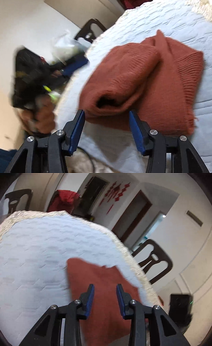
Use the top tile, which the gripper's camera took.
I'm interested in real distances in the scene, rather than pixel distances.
**Question:** Distance from the spot at pixel (101, 57) to the spot at pixel (161, 128)?
**Answer:** 0.374 meters

**Question:** how much further is the spot at pixel (37, 110) than the spot at pixel (161, 128) from the cam
**Answer:** 0.068 meters

**Question:** Is the camera more than 0.5 meters away from the spot at pixel (34, 22)? Answer yes or no.
**Answer:** yes

**Question:** What's the depth to the spot at pixel (155, 13)?
**Answer:** 0.277 meters

**Question:** Check which of the spot at pixel (104, 37) and the spot at pixel (101, 57) is farther from the camera.
**Answer:** the spot at pixel (104, 37)

**Question:** Along the viewing direction, how far away is the spot at pixel (113, 128)?
**Answer:** 0.162 meters

